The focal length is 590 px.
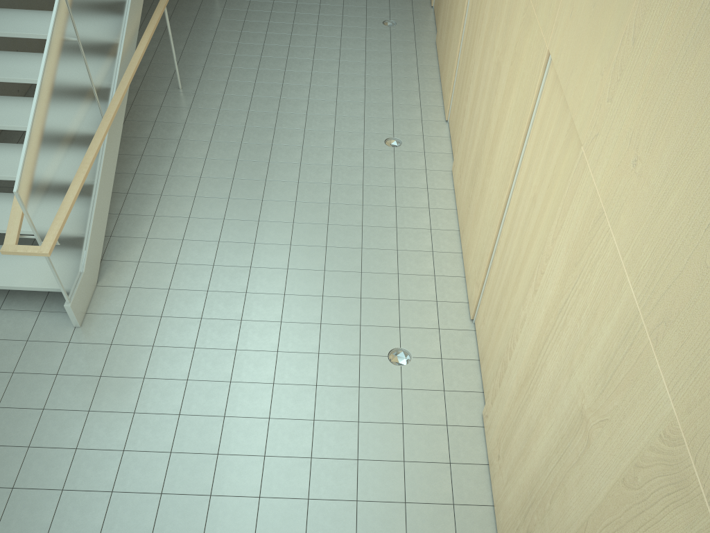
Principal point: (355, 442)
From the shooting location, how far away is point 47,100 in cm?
407

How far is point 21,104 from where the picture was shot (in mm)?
5250

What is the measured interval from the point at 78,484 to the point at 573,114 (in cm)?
357

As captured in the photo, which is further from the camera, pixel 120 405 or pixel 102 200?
pixel 102 200

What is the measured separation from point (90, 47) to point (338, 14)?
4.69 meters

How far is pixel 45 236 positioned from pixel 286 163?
2801 mm

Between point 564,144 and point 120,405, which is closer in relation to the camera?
point 564,144

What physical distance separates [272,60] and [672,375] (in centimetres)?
728

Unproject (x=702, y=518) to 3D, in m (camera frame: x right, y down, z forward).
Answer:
(0.99, 0.22, 1.68)

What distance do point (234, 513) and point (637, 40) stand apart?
3137mm

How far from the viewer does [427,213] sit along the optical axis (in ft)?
18.6

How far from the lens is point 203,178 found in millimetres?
5838

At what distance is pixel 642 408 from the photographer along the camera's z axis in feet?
6.69

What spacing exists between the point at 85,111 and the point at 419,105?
12.4 ft

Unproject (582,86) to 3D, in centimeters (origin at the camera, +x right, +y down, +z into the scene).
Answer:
(104, -163, 269)

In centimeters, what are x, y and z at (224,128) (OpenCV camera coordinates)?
(-141, -338, 635)

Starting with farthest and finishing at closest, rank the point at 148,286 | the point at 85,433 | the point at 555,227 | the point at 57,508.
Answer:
the point at 148,286 → the point at 85,433 → the point at 57,508 → the point at 555,227

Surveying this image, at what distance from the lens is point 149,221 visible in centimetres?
543

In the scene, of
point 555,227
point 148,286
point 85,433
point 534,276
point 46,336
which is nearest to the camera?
point 555,227

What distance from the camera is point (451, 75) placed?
6326mm

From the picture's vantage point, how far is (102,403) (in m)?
4.27

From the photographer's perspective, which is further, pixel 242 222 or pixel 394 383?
pixel 242 222

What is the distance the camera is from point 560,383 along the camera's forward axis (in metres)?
2.81
